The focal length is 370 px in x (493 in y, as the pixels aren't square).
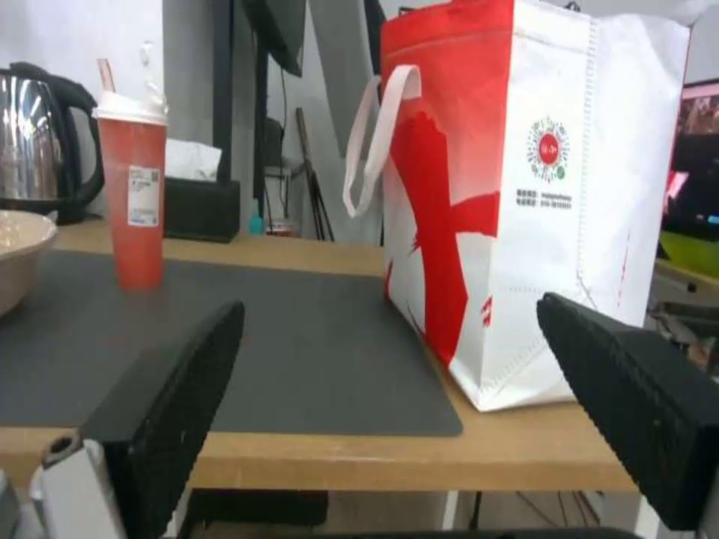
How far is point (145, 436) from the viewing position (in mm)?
68

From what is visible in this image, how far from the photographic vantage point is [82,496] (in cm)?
5.9

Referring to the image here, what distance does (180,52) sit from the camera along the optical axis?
2.898ft

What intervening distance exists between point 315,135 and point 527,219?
3183 mm

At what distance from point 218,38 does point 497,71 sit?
0.841m

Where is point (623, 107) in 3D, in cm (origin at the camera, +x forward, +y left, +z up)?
(34.8, -25.2, 11.9)

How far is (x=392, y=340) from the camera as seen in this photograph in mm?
473

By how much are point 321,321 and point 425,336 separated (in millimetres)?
146

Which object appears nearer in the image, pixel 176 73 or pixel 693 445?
pixel 693 445

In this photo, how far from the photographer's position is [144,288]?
1.683 feet

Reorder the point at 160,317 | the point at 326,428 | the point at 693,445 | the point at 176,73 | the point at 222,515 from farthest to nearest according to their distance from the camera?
the point at 222,515
the point at 176,73
the point at 160,317
the point at 326,428
the point at 693,445

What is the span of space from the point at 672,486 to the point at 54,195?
3.225ft

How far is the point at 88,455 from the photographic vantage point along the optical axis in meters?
0.062

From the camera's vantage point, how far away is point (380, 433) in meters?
0.314

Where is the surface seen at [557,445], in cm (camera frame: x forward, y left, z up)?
(32.9, -17.7, -11.9)

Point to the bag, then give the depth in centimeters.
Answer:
(524, 195), 33.3 centimeters

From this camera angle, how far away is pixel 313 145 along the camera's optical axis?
3352 mm

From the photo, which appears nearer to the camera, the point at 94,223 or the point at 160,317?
the point at 160,317
